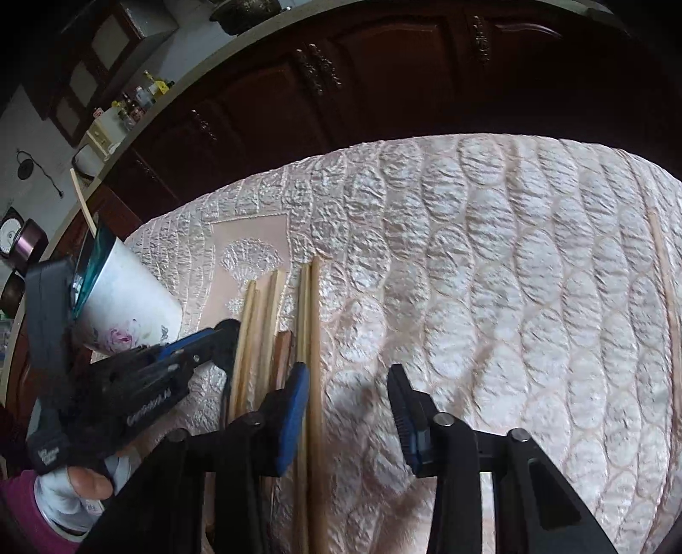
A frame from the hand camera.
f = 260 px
the surface at (303, 444) depth value (centimetres): 13.5
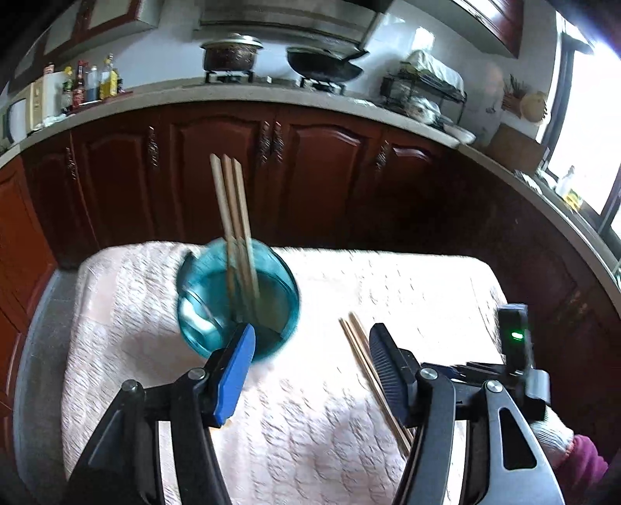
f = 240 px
the surface at (124, 351) depth value (centimetres): 23.4
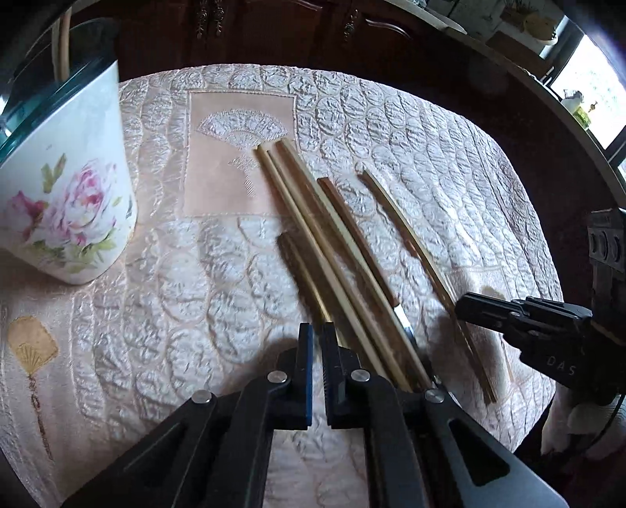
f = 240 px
the surface at (153, 258) depth value (centimetres): 12.9
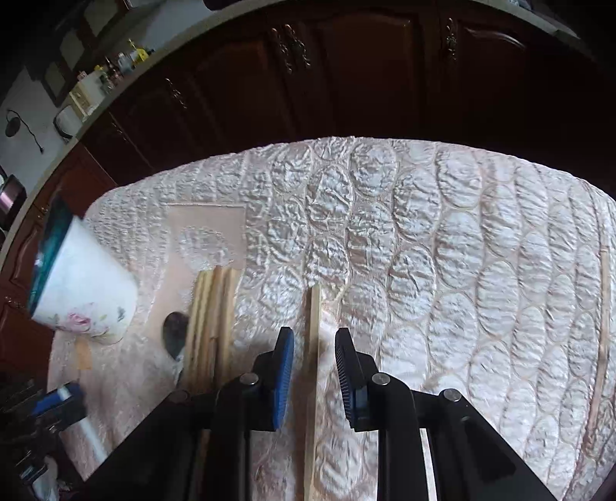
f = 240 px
the surface at (287, 210) depth value (centimetres): 15.8
